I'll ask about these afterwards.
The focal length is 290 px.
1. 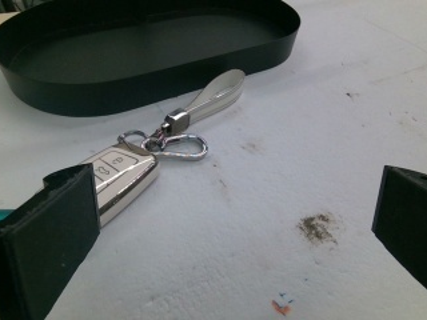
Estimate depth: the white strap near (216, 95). 9.5 inches
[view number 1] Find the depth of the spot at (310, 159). 8.4 inches
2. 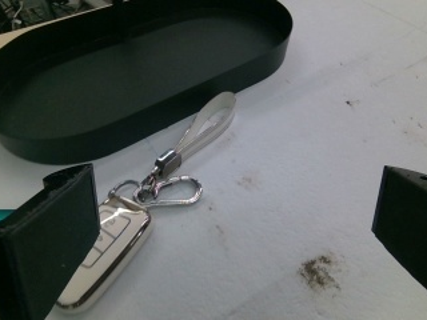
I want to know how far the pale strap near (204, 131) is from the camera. 8.6 inches
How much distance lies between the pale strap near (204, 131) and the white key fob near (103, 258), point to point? 4.4 inches
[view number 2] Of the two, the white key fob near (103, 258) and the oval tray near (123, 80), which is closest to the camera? The white key fob
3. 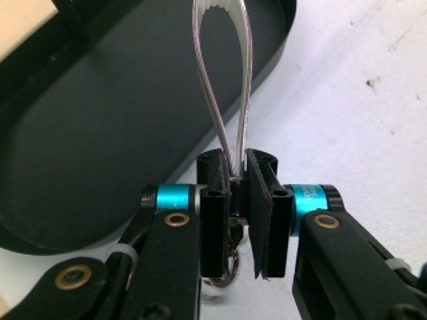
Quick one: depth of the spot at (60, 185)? 8.4 inches
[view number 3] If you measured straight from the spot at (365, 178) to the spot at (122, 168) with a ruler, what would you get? 7.1 inches
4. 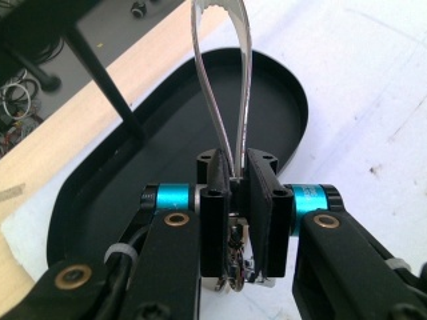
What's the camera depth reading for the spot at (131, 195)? 11.6 inches
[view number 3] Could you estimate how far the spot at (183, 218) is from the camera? 2.8 inches
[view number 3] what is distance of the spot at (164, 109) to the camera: 9.0 inches
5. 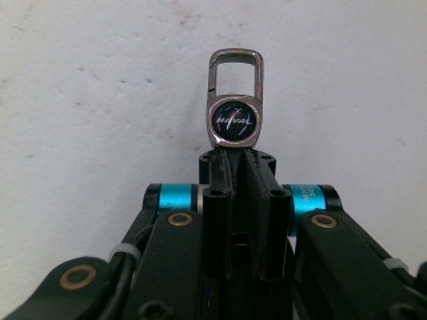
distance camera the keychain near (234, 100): 4.4 inches
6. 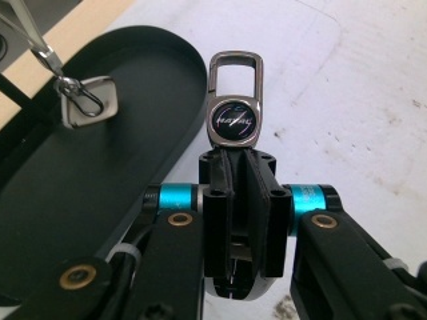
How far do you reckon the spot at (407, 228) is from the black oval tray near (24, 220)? 13.7 inches
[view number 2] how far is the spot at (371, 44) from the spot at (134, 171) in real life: 11.2 inches
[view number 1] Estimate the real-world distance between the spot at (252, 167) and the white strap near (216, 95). 3.0 inches
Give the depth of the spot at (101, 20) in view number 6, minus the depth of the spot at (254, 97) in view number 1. 4.4 inches
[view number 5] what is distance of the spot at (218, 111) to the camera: 4.5 inches
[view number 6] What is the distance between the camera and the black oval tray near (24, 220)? 10.6 inches
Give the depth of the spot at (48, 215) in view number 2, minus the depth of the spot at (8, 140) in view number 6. -8.5 inches
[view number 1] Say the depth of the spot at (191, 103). 8.6 inches
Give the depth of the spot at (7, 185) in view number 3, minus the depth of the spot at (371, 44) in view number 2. -4.1 inches
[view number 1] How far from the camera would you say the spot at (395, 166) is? 8.6 inches
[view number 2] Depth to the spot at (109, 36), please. 12.1 inches
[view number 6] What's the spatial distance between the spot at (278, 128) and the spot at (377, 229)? 5.0 inches
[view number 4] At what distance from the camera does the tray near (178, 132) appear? 12.4 inches
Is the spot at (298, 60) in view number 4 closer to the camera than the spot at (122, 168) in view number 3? No
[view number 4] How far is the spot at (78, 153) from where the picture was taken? 13.3 inches
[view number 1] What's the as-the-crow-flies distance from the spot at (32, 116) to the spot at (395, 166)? 10.8 inches
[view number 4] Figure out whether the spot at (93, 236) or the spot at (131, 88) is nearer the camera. The spot at (93, 236)
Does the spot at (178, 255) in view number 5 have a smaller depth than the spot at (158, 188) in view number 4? Yes
